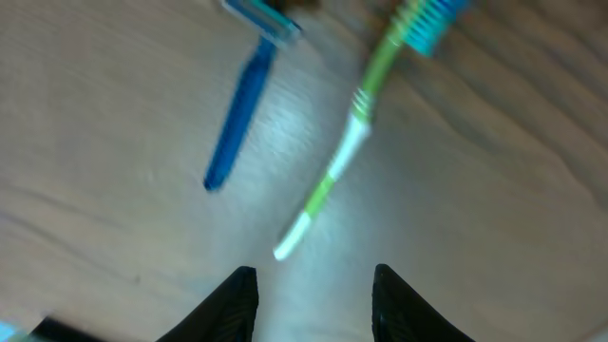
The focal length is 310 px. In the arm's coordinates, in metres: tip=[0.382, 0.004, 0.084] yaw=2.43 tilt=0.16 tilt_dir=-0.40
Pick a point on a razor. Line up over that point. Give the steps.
Razor: pixel (241, 113)
Going straight down, the gripper lands at: (330, 152)
Gap right in the picture: about -0.051 m
Gap up in the picture: about 0.021 m
Picture right, in the arm's axes = (cos(yaw), sin(yaw)) = (cos(2.43), sin(2.43)) = (-0.757, 0.653)
Picture up, in the arm's axes = (-sin(yaw), cos(yaw)) = (-0.653, -0.757)
Move = gap right * picture right + gap up * picture up = -0.051 * (-0.757, 0.653) + 0.021 * (-0.653, -0.757) = (0.025, -0.049) m
Target = tip + move = (0.382, 0.004) + (0.025, -0.049) = (0.407, -0.045) m
Length of the move = sqrt(0.025^2 + (-0.049)^2) = 0.055 m
Lined up already (within 0.02 m)? 0.055 >= 0.02, so no
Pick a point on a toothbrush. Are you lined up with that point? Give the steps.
Toothbrush: pixel (343, 162)
Going straight down, the gripper lands at: (330, 152)
Gap right in the picture: about 0.007 m
Gap up in the picture: about -0.001 m
Picture right, in the arm's axes = (cos(yaw), sin(yaw)) = (cos(2.43), sin(2.43)) = (-0.757, 0.653)
Picture up, in the arm's axes = (-sin(yaw), cos(yaw)) = (-0.653, -0.757)
Move = gap right * picture right + gap up * picture up = 0.007 * (-0.757, 0.653) + (-0.001) * (-0.653, -0.757) = (-0.005, 0.005) m
Target = tip + move = (0.382, 0.004) + (-0.005, 0.005) = (0.377, 0.009) m
Length of the move = sqrt((-0.005)^2 + 0.005^2) = 0.007 m
Lined up (within 0.02 m)? 0.007 < 0.02, so yes
